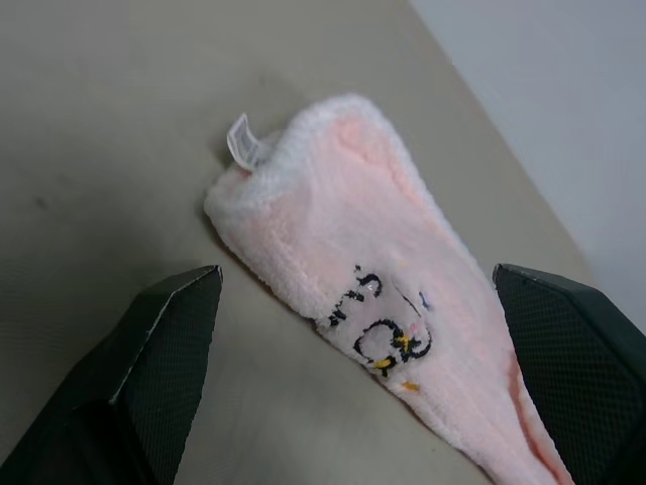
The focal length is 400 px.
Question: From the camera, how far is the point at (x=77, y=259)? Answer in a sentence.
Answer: The z-distance from the camera to the point at (x=77, y=259) is 0.090 metres.

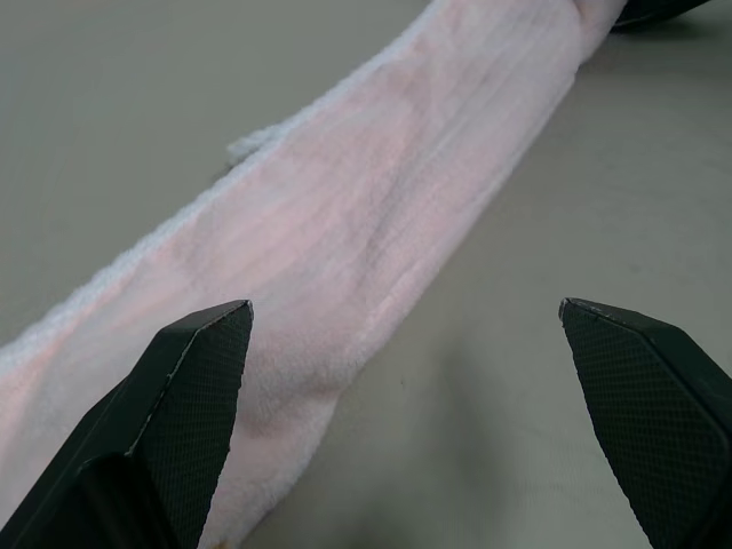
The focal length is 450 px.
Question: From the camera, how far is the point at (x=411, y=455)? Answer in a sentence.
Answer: The z-distance from the camera to the point at (x=411, y=455) is 0.132 metres.

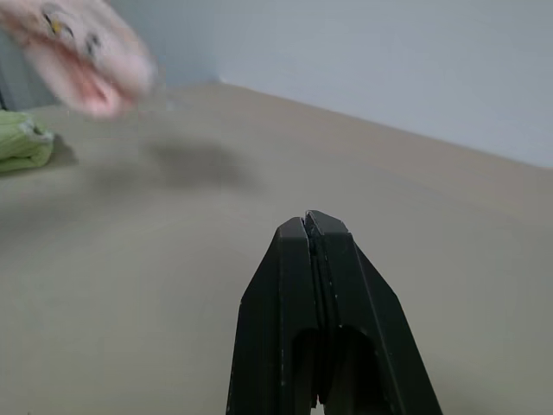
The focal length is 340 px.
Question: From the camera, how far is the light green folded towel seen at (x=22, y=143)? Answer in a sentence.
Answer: The z-distance from the camera to the light green folded towel seen at (x=22, y=143) is 0.414 metres.

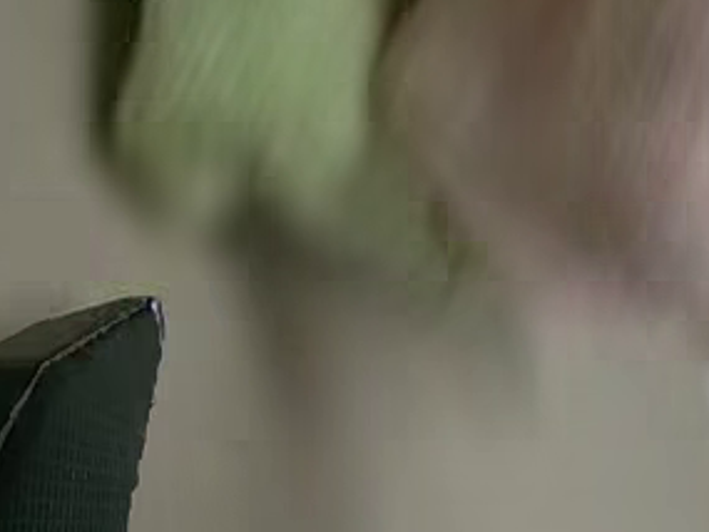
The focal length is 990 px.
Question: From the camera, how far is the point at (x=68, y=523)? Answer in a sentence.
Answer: The z-distance from the camera to the point at (x=68, y=523) is 0.079 metres.

